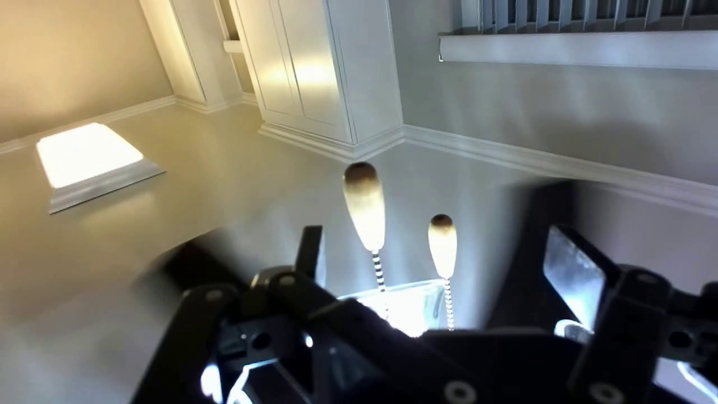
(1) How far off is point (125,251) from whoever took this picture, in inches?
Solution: 61in
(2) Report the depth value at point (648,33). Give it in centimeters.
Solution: 116cm
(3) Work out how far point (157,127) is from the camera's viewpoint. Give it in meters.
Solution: 3.13m
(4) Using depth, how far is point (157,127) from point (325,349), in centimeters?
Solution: 347cm
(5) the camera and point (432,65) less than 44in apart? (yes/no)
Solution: no
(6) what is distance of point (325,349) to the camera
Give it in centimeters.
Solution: 9cm
